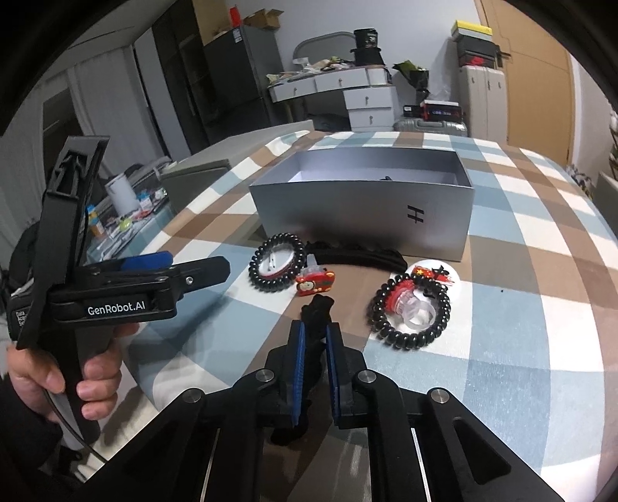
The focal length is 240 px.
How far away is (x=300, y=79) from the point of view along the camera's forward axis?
140.5cm

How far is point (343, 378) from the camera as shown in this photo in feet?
0.255

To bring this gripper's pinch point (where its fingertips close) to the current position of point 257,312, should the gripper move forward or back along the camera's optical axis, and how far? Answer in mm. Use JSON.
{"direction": "forward", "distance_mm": 44}

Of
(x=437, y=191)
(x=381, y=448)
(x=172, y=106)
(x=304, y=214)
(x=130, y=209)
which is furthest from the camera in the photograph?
(x=172, y=106)

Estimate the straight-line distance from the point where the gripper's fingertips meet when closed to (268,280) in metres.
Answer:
0.073

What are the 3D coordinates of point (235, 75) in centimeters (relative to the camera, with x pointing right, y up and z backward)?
(-68.1, 165.3, -146.4)

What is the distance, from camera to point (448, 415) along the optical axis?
5.4 centimetres

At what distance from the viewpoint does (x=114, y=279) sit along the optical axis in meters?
0.088

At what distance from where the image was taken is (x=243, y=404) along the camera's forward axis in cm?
6.3

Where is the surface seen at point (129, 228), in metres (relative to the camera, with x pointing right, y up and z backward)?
(-0.721, 0.153, -0.709)

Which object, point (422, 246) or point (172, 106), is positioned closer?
point (422, 246)

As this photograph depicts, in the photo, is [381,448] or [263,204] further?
[263,204]

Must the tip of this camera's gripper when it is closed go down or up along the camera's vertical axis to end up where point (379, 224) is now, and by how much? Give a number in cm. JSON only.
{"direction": "up", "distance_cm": 7.0}

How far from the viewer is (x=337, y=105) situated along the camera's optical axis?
180.1 cm

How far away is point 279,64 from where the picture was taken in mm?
1621

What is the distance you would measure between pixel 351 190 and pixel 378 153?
9.5cm

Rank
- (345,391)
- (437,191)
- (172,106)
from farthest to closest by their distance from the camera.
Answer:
(172,106), (437,191), (345,391)

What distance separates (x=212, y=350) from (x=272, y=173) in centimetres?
17.3

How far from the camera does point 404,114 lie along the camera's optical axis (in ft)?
4.071

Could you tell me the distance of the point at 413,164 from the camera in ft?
0.701

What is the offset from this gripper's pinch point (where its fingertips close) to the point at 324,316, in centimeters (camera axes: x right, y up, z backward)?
(0.4, 0.7, -1.3)

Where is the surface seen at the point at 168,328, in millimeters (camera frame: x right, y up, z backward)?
(-130, -53, -178)

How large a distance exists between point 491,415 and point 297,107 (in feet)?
7.872

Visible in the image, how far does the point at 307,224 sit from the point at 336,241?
0.029 metres

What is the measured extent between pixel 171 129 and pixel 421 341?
10.635 feet

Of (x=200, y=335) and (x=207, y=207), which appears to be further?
(x=207, y=207)

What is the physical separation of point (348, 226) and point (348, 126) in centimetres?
194.0
